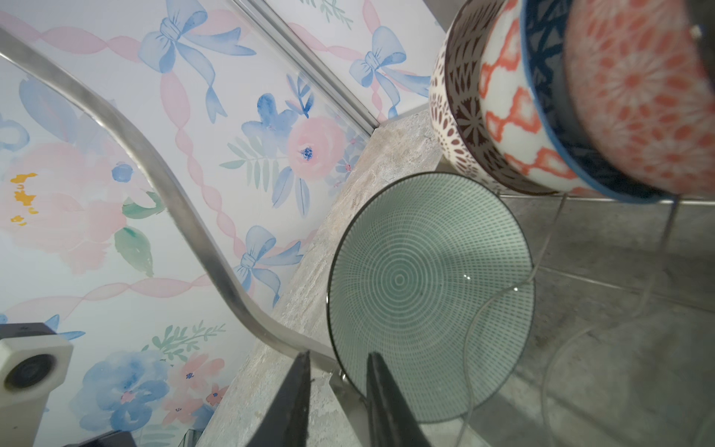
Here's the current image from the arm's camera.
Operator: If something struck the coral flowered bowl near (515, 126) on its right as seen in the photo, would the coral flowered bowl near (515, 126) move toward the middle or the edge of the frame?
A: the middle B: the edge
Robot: A
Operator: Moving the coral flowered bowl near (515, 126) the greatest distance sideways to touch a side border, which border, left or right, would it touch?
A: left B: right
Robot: A
